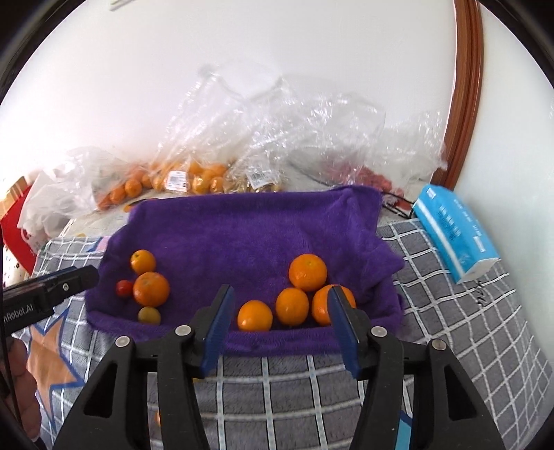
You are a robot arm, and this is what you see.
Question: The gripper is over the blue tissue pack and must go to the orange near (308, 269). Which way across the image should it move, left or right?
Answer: left

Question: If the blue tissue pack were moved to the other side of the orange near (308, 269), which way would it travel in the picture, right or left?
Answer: left

